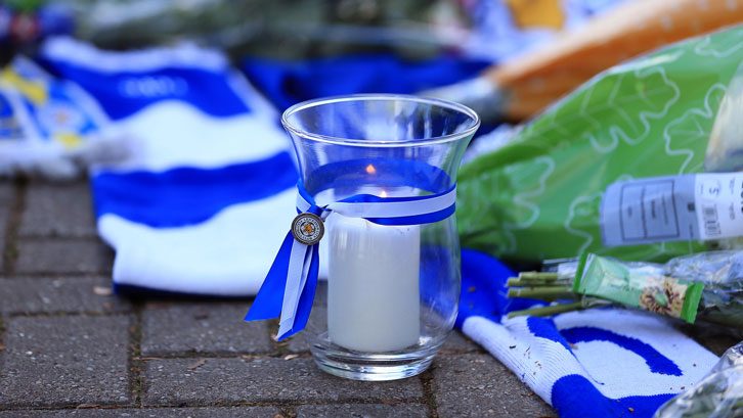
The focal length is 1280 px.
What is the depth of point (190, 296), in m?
1.078
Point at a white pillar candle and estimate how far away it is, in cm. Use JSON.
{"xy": [373, 284], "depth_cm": 89.6}
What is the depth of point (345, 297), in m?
0.907
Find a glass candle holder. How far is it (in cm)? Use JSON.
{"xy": [374, 258], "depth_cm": 89.2}
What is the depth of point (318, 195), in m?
0.917
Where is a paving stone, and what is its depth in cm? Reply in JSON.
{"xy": [261, 382], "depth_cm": 93.3}
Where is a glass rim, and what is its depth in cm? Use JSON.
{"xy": [380, 97], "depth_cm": 96.4}
